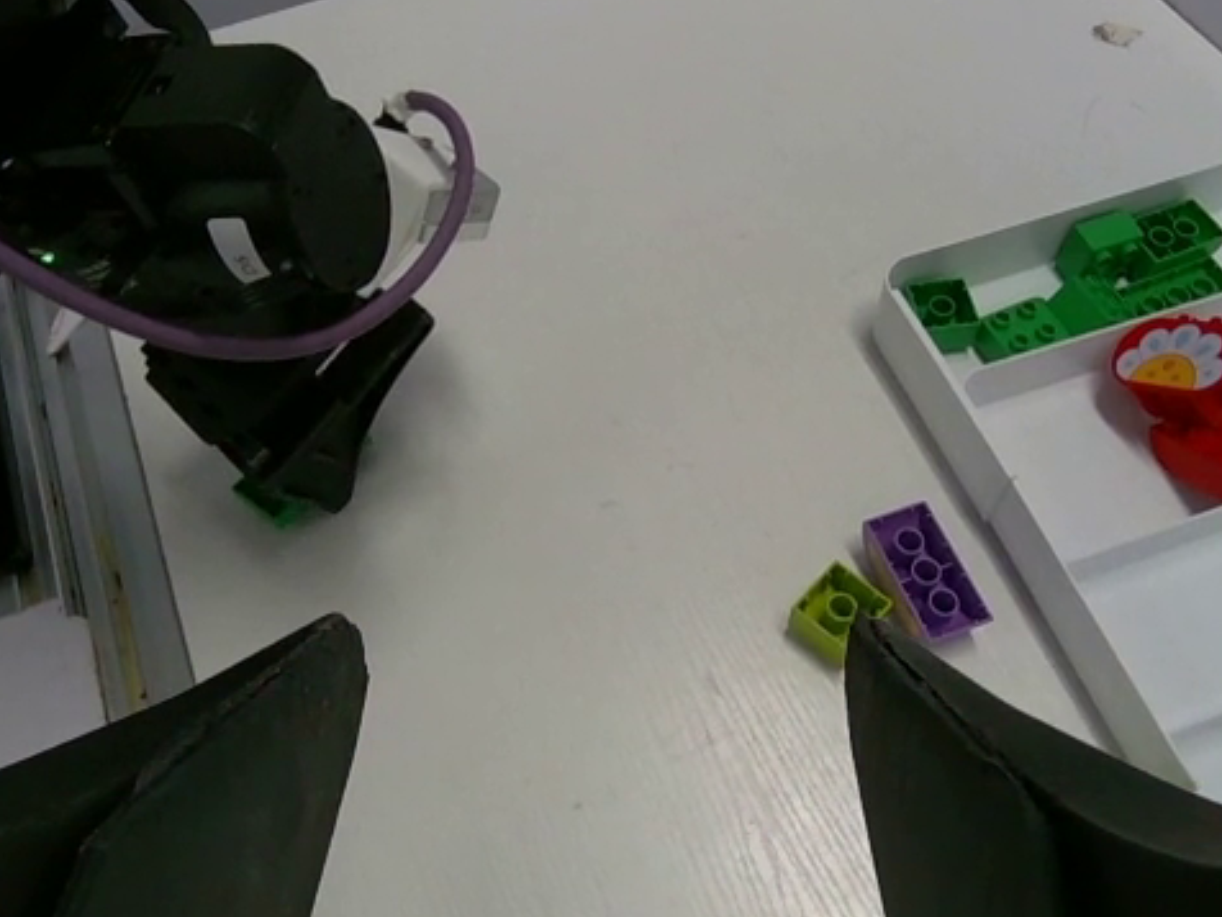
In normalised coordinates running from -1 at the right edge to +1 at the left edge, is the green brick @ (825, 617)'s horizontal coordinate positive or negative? Negative.
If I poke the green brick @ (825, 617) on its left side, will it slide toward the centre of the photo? No.
